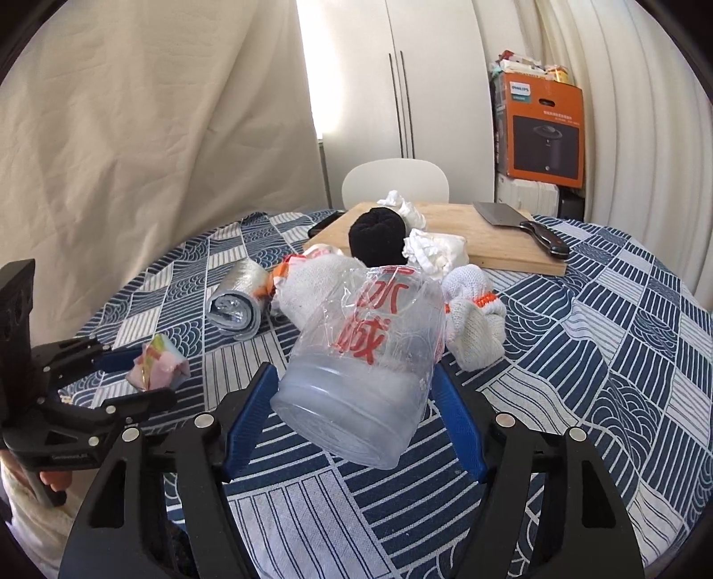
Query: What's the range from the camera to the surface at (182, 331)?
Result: 26.7 centimetres.
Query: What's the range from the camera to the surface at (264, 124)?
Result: 68.3 centimetres.
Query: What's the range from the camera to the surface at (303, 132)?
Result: 93.7 centimetres.
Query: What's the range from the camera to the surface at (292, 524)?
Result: 10.5 centimetres.
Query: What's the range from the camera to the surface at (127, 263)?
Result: 38.3 centimetres.
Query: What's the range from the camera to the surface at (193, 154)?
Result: 45.0 centimetres.
